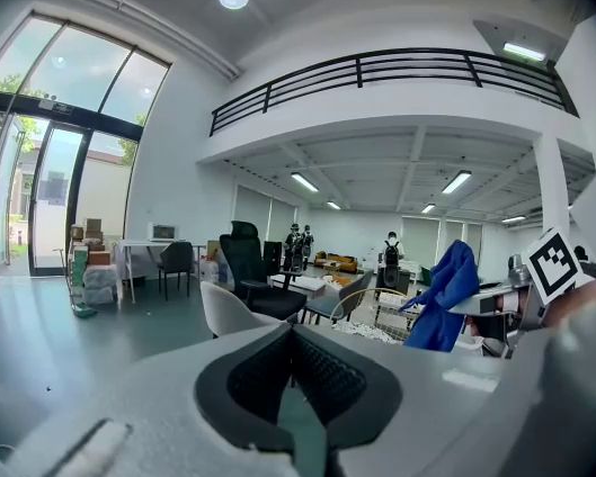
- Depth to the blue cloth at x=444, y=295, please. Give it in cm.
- Close to 19.5 centimeters.
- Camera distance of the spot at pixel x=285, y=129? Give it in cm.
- 194.1 centimeters, roughly.
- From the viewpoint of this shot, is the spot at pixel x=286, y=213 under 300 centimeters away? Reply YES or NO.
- NO
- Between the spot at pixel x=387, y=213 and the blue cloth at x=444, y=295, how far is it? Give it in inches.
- Around 213.2 inches, point to point.
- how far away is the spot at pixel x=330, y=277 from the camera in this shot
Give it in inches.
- The depth is 153.7 inches.
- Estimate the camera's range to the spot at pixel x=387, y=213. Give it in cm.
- That's 491.5 centimeters.
